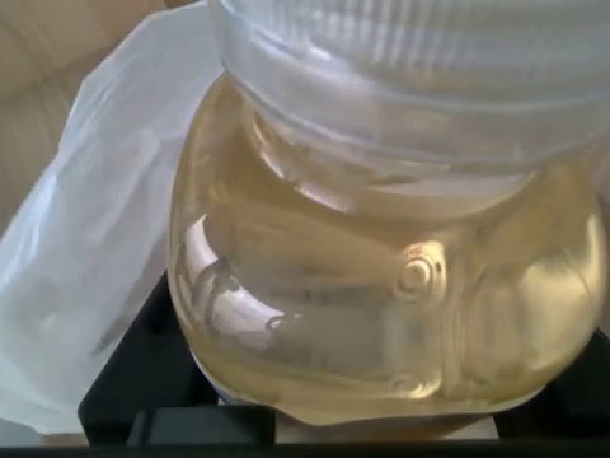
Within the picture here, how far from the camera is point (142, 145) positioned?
0.28 meters

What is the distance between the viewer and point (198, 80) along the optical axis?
0.882 ft

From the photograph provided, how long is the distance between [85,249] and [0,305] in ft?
0.20

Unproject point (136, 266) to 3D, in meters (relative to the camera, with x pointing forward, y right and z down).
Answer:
(0.328, -0.134, 0.030)

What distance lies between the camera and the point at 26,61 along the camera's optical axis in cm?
58.1

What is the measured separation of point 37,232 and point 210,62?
15.1 centimetres

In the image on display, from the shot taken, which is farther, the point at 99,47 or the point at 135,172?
the point at 99,47

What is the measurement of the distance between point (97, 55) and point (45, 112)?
0.408 ft

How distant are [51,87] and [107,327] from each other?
1.368 ft

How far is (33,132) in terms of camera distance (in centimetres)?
50.6

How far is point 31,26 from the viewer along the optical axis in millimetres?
558

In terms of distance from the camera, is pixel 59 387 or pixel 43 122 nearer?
pixel 59 387

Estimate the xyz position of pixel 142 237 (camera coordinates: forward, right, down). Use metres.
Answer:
(0.318, -0.125, 0.006)

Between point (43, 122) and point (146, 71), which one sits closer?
point (146, 71)

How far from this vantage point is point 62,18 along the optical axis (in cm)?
57.2

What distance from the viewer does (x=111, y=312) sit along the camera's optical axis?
31.9 cm

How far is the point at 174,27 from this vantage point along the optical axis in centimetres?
25.2
